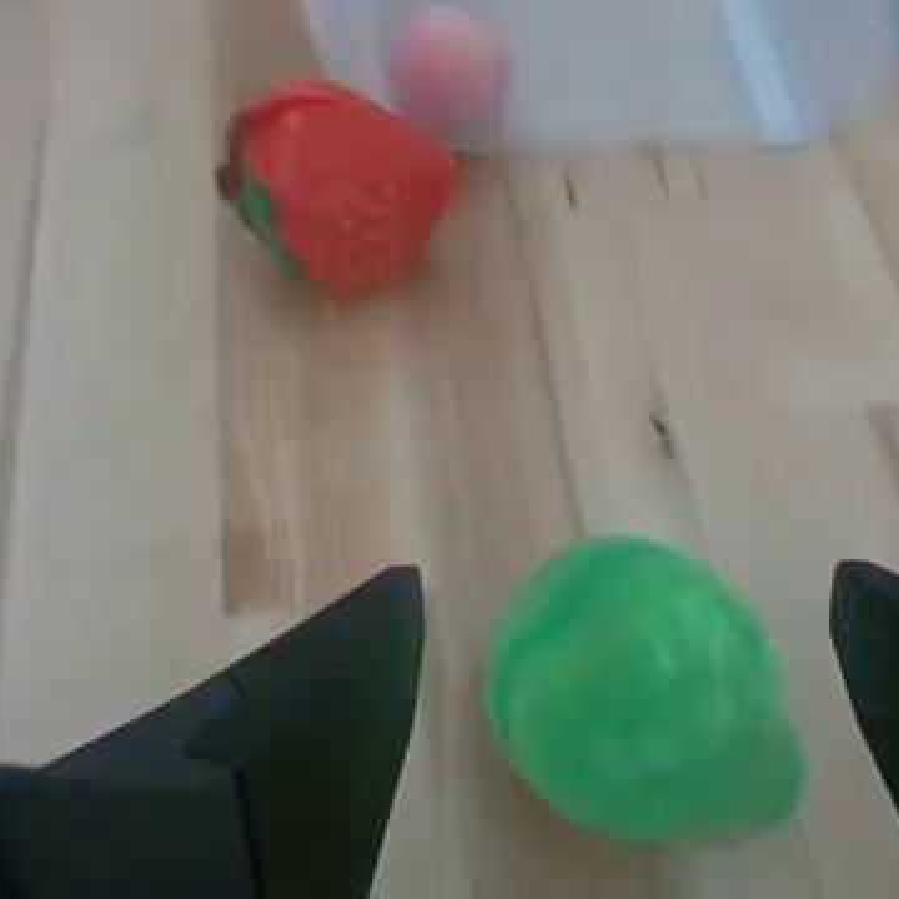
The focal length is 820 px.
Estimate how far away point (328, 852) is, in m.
0.074
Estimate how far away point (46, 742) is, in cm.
15.7
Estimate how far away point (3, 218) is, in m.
0.205
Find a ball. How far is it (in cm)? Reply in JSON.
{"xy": [638, 687], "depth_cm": 12.9}
